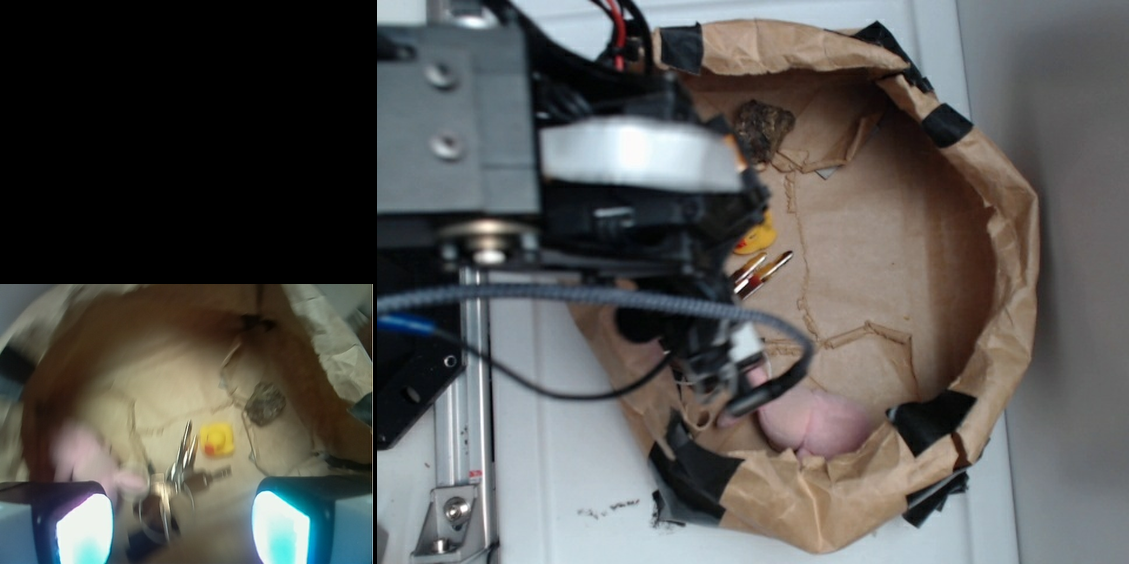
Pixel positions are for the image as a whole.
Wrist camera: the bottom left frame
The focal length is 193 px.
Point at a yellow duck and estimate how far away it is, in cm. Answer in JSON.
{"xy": [217, 439], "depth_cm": 16.9}
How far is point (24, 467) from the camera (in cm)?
11.5
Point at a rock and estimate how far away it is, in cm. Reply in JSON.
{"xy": [266, 403], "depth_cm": 16.8}
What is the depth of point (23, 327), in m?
0.11
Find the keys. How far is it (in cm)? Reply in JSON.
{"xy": [181, 470], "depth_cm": 18.6}
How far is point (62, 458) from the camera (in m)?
0.16
